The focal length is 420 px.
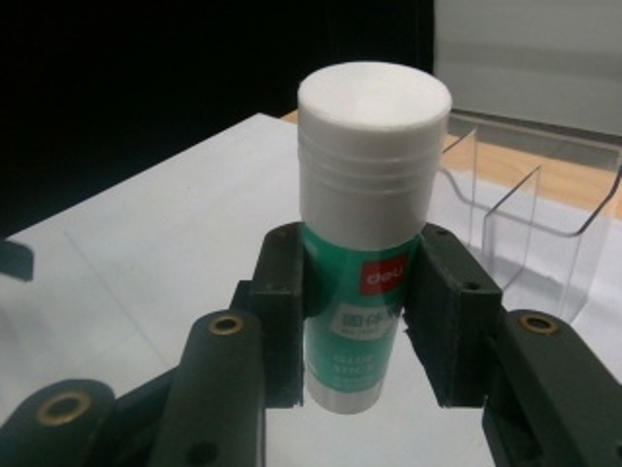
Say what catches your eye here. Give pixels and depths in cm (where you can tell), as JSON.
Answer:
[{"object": "glue stick", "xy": [374, 166], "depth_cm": 6.9}, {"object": "clear box", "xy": [527, 205]}]

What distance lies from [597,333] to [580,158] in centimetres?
10.2

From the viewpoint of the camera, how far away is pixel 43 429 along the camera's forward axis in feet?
0.169

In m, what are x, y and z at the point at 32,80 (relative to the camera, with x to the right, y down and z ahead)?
(-0.529, -0.290, 0.805)

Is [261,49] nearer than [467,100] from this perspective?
Yes

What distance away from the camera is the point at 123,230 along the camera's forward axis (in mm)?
428

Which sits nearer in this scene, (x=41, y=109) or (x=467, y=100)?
(x=41, y=109)

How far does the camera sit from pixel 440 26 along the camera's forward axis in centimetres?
160.6

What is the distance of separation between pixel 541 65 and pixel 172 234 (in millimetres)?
1488

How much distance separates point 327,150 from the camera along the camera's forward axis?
0.070 m

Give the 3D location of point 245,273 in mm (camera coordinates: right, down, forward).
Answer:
(-52, 32, 343)

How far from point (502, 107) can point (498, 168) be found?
1526mm

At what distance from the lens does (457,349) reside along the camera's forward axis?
7.5 centimetres

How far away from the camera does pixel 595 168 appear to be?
0.740 feet

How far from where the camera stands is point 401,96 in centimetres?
7.2

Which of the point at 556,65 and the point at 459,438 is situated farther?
the point at 556,65

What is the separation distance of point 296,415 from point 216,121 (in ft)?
3.334

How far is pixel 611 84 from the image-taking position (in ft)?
4.297
